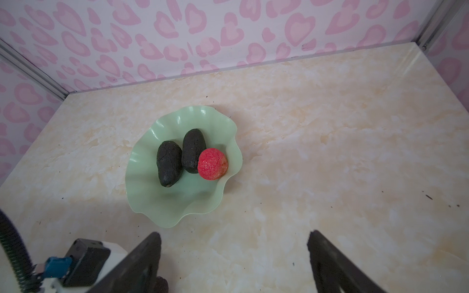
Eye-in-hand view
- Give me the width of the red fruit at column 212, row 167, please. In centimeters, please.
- approximately 5.3 cm
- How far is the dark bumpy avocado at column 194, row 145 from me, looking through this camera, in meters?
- approximately 0.322 m
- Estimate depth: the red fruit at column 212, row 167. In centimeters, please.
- approximately 28.4 cm
